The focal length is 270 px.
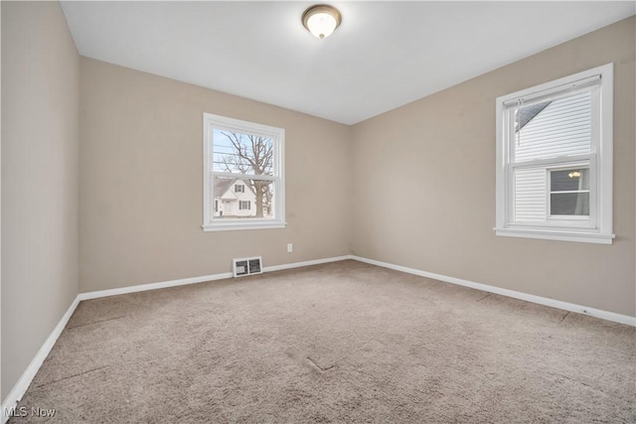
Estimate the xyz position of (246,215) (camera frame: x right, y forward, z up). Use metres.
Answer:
(-1.02, 3.86, -0.06)

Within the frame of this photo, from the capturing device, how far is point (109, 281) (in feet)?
9.32

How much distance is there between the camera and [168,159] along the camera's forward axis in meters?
3.17

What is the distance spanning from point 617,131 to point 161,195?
4.41 meters

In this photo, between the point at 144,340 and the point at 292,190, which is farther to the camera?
the point at 292,190

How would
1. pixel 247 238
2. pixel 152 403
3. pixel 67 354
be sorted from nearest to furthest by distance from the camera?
pixel 152 403, pixel 67 354, pixel 247 238

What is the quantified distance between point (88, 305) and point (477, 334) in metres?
3.43

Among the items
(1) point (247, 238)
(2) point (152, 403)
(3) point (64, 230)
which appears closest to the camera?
(2) point (152, 403)

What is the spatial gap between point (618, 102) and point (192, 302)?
4.17 meters

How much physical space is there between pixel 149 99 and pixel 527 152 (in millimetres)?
4150

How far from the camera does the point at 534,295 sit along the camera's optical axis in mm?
2691

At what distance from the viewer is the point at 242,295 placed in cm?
291

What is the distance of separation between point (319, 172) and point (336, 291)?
2.17 metres

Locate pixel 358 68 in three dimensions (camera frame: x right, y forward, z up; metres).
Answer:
(0.44, 2.97, 1.59)

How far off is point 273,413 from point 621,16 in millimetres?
3766

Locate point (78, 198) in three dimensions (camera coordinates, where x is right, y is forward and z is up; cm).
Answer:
(-238, 267, 14)

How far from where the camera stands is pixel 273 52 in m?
2.67

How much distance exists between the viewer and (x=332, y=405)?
50.6 inches

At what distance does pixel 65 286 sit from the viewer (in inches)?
87.6

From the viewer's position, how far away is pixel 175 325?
7.12 ft

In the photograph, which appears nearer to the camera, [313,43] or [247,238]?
[313,43]

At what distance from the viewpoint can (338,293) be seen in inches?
118

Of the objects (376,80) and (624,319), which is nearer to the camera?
(624,319)
